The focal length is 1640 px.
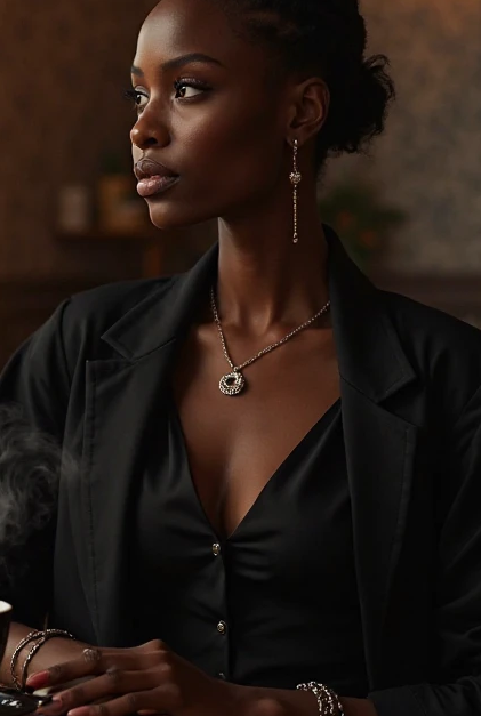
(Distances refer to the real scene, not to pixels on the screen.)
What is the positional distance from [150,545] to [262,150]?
452 millimetres

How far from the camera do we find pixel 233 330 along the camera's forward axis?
1927 millimetres

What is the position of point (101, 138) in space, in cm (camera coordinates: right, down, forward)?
(-48, -75, 555)

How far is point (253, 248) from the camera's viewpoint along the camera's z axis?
6.24 ft

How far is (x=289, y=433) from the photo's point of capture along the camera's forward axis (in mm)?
1806

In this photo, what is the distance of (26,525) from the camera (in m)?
1.85

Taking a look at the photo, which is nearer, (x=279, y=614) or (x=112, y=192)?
(x=279, y=614)

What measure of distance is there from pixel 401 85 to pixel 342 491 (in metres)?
3.73

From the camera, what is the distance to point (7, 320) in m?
5.15

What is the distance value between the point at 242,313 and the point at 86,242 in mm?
3647

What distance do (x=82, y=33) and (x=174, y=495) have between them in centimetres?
391

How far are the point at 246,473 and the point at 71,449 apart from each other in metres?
0.22

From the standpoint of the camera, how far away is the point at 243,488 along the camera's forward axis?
1775 millimetres

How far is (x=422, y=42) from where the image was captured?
17.3 ft

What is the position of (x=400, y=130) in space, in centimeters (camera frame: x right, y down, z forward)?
(52, -74, 533)

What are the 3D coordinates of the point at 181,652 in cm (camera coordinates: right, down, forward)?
(-6, 32, 177)

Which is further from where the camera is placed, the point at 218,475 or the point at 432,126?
the point at 432,126

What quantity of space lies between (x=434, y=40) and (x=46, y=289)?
1.49m

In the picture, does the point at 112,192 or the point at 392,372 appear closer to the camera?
the point at 392,372

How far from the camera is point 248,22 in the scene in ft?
5.93

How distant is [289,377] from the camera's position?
73.3 inches
